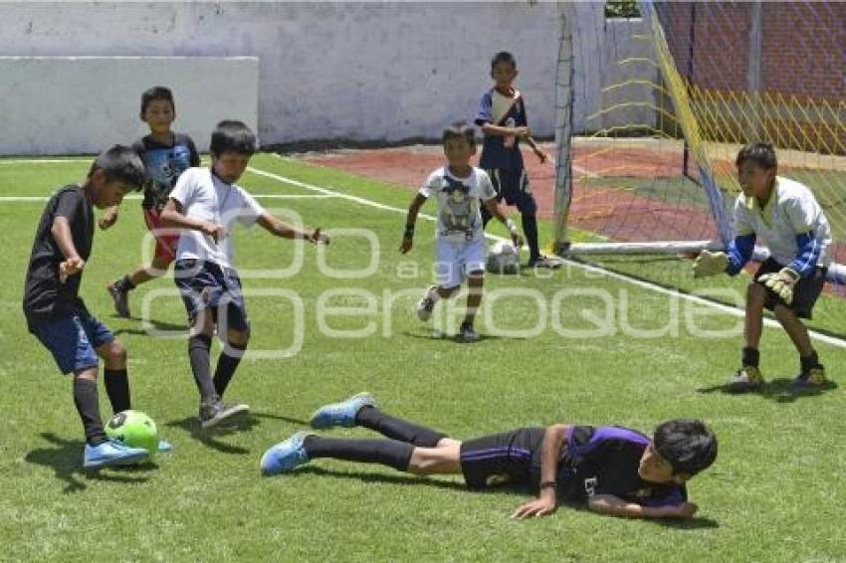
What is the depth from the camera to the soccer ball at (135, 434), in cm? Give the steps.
Edge pixels: (106, 423), (159, 439)
Actual size across the view: about 25.5 cm
Size in the image = sqrt((159 - 106)^2 + (439 - 423)^2) = 55 px
Focal length: about 2790 px
Distance = focal length * actual size / size in the image = 2790 * 25.5 / 55 = 1293.5 cm
